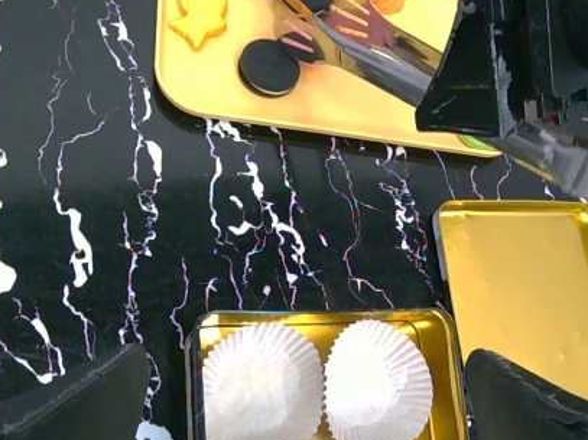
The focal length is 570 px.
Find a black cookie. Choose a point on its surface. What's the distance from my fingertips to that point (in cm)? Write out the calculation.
Where the fingertips would meet: at (306, 364), depth ≈ 14.9 cm
Black cookie: at (269, 69), depth ≈ 42.5 cm
Forward = object depth − fingertip depth = 42.5 − 14.9 = 27.6 cm
Right of the fingertips ≈ -3.2 cm
Down from the fingertips ≈ -18.7 cm
Total distance = √(forward² + right² + down²) = √(27.6² + (-3.2)² + (-18.7)²) = 33.5 cm
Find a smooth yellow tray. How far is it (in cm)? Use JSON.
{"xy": [330, 101], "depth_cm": 44.6}
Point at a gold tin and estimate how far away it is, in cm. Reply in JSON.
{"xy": [429, 328], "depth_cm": 38.8}
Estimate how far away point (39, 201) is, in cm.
36.0
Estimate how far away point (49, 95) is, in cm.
37.8
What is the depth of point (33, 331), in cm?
34.0
